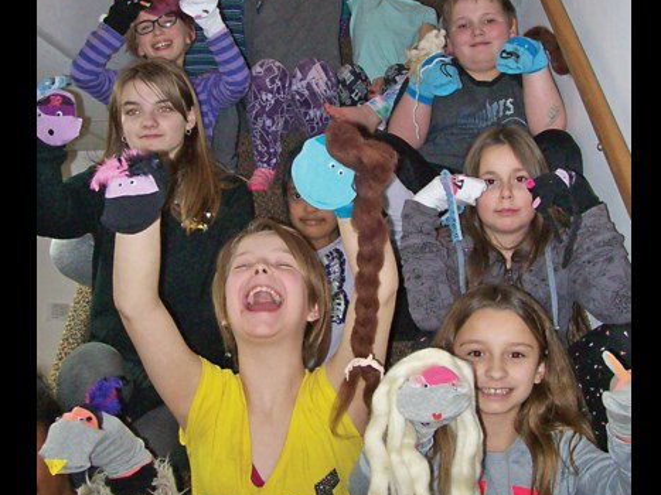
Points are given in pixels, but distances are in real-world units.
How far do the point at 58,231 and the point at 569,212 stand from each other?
2.94ft

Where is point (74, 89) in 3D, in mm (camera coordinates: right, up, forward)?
(-466, 287, 1715)

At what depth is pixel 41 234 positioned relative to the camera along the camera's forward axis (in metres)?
1.65

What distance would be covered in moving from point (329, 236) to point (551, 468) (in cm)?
55

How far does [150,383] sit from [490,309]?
608 mm

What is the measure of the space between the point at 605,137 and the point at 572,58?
0.18 m

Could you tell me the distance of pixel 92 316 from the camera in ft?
5.55

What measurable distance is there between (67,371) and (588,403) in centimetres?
90

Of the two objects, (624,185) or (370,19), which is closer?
(624,185)

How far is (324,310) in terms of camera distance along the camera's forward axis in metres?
1.65

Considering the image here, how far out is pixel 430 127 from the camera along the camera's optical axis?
5.66 ft

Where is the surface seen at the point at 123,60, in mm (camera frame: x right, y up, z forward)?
(-392, 356, 1786)

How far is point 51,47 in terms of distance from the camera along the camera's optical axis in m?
1.70

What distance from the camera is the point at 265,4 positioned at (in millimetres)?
1868

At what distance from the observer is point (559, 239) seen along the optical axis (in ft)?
5.42

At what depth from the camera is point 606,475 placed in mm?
1602

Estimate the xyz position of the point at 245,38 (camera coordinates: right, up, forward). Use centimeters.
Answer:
(-17, 41, 185)

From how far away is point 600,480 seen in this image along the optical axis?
5.26 feet

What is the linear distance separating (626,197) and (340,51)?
63cm
